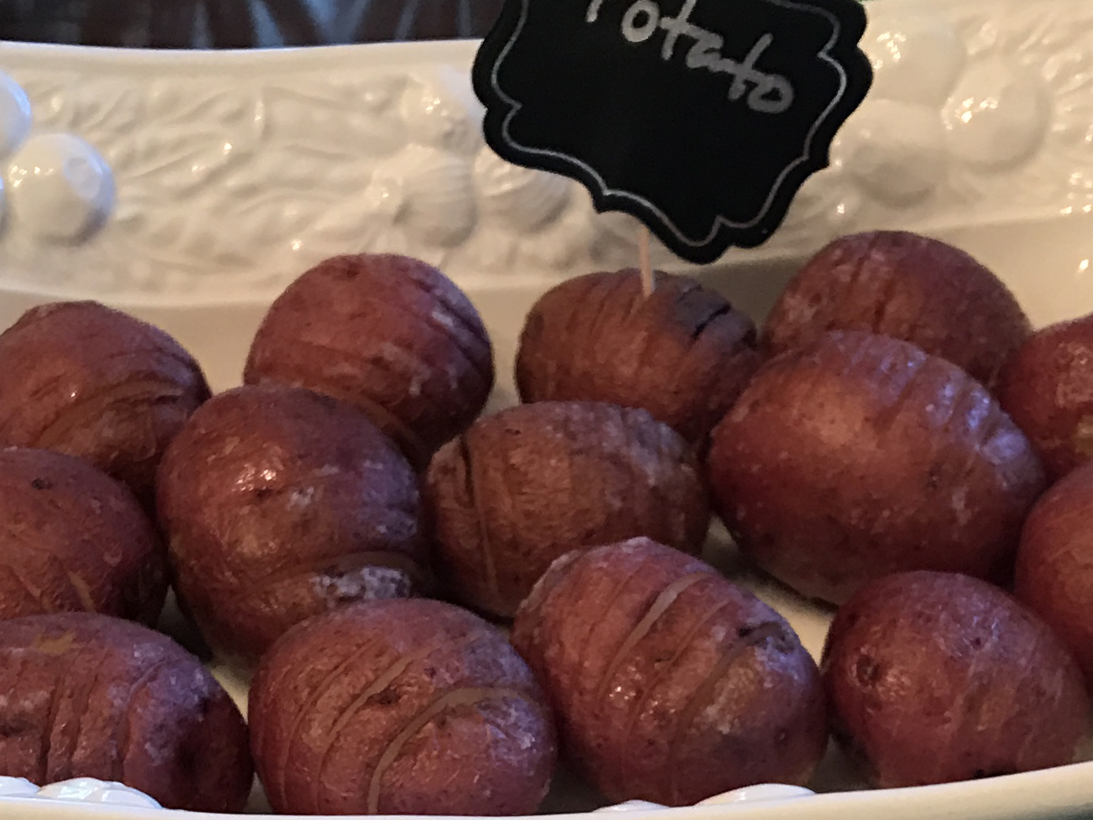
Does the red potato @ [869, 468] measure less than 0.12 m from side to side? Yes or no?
yes
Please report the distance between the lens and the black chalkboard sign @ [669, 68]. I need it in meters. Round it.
Approximately 0.51 m.
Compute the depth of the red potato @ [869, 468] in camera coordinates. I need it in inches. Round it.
20 in.
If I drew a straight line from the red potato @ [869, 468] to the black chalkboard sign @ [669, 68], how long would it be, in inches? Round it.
About 3 in.
